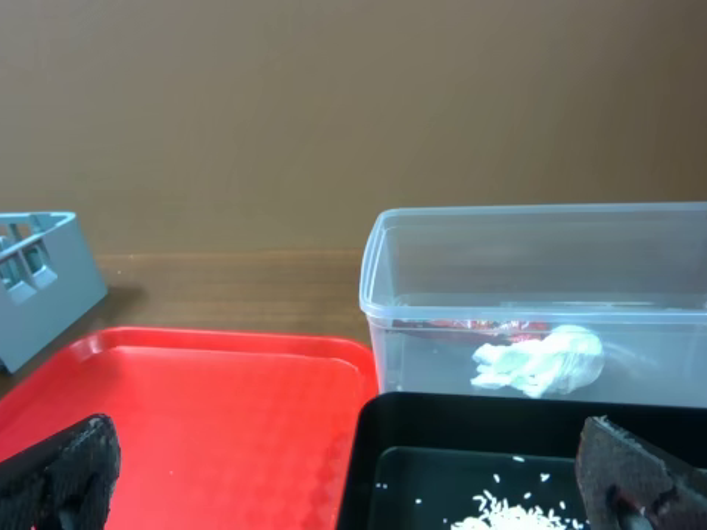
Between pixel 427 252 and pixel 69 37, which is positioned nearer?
pixel 427 252

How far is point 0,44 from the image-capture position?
1.883 feet

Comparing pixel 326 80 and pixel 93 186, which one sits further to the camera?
pixel 93 186

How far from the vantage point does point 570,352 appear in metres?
0.29

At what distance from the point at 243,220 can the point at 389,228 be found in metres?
0.28

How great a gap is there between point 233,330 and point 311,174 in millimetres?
228

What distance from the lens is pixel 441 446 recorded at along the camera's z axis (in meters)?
0.32

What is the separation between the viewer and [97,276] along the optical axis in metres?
0.55

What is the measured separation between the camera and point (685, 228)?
407 mm

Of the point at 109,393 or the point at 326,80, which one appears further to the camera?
the point at 326,80

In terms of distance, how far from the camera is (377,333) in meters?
0.30

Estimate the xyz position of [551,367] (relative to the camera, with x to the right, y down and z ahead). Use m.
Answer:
(0.123, 0.064, 0.298)

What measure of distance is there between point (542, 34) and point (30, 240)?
1.843 feet

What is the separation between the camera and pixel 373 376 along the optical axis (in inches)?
15.13

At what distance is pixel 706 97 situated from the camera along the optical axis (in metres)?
0.51

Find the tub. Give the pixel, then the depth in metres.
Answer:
(588, 295), 0.453 metres

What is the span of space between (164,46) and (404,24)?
0.915 feet

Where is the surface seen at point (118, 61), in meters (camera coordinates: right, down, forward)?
(-0.282, -0.245, 0.566)
